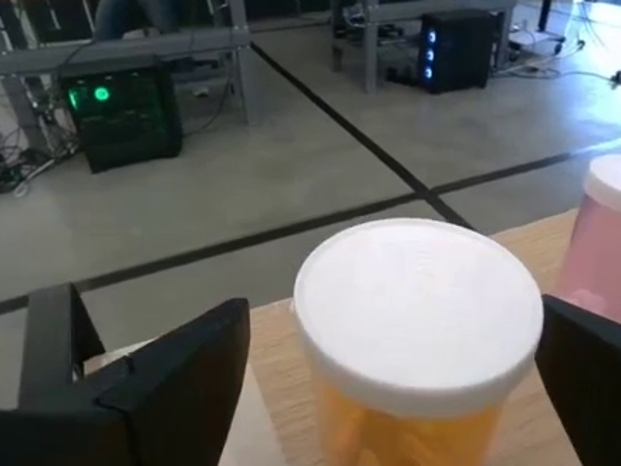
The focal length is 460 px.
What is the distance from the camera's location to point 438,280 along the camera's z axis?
0.084m

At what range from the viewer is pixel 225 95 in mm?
3014

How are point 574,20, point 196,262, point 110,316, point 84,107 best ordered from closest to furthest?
1. point 110,316
2. point 196,262
3. point 84,107
4. point 574,20

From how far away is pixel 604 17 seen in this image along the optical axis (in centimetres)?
410.1

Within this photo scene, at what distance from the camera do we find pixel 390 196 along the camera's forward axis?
6.622 feet

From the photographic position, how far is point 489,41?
2.907 meters

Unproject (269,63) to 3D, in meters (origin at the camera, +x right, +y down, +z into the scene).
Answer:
(-0.306, -1.295, 3.555)

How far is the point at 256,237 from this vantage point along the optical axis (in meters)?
1.841

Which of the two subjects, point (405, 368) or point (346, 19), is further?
point (346, 19)

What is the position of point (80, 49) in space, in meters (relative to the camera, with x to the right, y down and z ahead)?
(-1.095, -0.880, 2.284)

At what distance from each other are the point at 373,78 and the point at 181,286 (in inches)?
77.17

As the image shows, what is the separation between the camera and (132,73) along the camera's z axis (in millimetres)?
2242

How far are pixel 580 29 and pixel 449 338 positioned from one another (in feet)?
16.065

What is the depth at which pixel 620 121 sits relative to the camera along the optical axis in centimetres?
253.5

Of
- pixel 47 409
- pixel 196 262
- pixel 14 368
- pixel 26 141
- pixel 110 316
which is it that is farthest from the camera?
pixel 26 141

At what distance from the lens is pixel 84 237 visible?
6.273ft

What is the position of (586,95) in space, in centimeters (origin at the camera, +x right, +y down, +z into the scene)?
(180.4, -89.7, 286.7)

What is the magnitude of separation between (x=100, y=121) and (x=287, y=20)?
2.358m

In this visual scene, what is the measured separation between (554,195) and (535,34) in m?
2.299

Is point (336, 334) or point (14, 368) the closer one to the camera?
point (336, 334)

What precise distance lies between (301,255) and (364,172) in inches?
26.40

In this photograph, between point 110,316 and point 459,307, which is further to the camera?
point 110,316

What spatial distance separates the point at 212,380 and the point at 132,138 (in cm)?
247.8
